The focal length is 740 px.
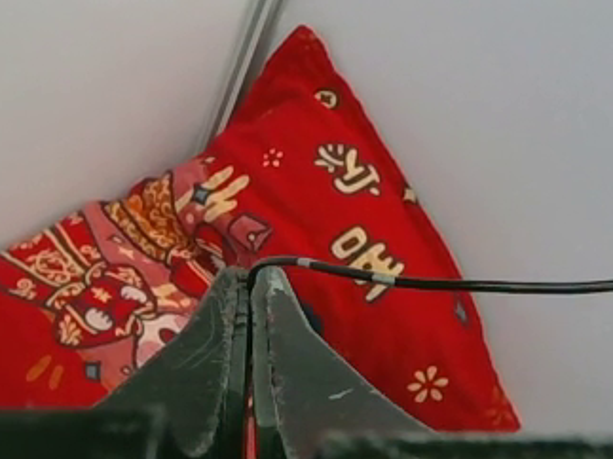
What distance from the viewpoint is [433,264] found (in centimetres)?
81.8

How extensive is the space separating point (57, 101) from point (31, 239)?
0.530ft

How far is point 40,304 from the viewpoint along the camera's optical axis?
720mm

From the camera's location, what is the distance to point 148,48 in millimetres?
806

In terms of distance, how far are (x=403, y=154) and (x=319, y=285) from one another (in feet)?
0.607

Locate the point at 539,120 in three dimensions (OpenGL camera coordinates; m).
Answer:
(0.232, 0.110, -0.755)

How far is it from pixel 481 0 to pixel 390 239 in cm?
26.2

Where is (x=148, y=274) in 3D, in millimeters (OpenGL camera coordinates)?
(-171, -48, -793)

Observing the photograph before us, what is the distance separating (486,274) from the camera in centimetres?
83.0

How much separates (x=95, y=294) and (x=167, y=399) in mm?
688

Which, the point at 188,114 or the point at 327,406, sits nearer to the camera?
the point at 327,406

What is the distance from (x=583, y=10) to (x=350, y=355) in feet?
1.360

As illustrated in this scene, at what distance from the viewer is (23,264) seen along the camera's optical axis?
2.502 feet

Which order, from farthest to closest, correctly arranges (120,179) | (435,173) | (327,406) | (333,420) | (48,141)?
(120,179) > (435,173) > (48,141) > (327,406) > (333,420)

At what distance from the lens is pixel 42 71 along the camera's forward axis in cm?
70.8

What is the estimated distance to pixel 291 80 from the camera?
878mm

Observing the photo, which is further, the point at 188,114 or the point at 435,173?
the point at 188,114

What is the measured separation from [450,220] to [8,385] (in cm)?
49.1

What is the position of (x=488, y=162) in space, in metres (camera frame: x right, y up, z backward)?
(0.191, 0.072, -0.796)

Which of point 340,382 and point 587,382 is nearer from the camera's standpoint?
point 340,382

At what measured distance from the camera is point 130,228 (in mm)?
842

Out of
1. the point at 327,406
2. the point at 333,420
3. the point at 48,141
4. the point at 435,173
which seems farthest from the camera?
the point at 435,173

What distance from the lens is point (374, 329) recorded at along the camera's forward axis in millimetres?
790
